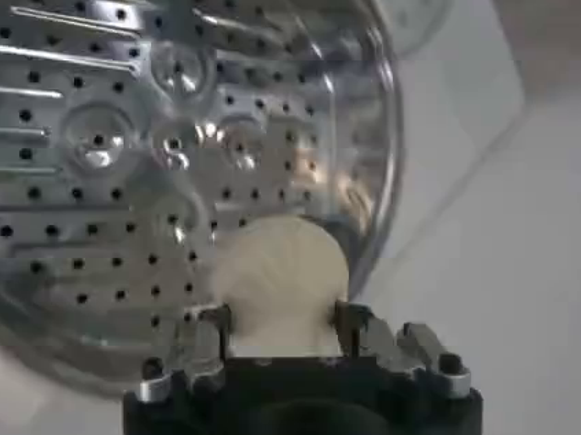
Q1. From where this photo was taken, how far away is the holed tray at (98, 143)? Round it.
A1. 28 cm

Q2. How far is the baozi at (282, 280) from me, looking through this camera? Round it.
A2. 19 cm

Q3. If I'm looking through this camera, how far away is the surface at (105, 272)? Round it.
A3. 29 cm

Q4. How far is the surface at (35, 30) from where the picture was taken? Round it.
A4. 25 cm

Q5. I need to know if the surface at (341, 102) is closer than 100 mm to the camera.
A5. Nope

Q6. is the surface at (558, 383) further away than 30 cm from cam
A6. Yep

